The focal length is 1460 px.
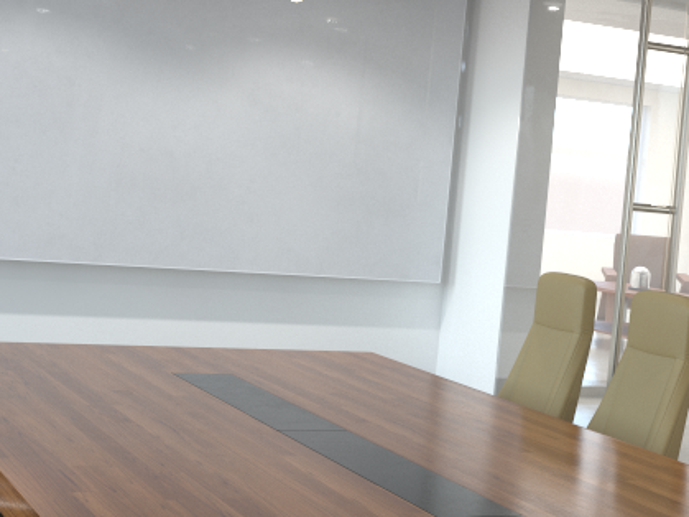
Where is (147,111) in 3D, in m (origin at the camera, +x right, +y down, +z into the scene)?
(-1.39, -1.05, 10.50)

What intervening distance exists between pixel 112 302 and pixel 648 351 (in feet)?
17.9

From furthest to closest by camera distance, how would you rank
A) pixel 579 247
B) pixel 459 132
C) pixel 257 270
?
pixel 459 132
pixel 257 270
pixel 579 247

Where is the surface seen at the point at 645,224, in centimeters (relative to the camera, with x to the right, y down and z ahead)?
(193, -21, 924)

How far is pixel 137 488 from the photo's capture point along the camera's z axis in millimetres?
4046

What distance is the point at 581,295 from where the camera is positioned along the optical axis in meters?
6.69

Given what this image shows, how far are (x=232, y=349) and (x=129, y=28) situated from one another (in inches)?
158

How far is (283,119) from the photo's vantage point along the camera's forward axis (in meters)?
10.9

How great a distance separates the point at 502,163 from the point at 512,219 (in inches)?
19.7

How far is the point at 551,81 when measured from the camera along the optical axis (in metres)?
10.4

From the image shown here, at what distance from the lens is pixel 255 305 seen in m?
11.2

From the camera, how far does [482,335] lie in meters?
11.2

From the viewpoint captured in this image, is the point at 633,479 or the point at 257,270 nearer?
the point at 633,479

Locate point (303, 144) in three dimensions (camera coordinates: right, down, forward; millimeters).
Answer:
(-304, -859, 10985)

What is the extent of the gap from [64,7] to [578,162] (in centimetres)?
370

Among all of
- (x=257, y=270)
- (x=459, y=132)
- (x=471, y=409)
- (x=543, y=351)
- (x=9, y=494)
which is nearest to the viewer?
(x=9, y=494)

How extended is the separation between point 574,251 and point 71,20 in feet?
12.5

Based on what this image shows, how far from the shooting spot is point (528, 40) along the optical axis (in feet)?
35.2

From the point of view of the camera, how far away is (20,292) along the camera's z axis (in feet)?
34.4

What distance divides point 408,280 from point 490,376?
102 cm

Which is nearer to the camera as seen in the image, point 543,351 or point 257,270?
point 543,351

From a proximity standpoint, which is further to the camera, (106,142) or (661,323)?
(106,142)

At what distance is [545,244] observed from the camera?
33.9ft
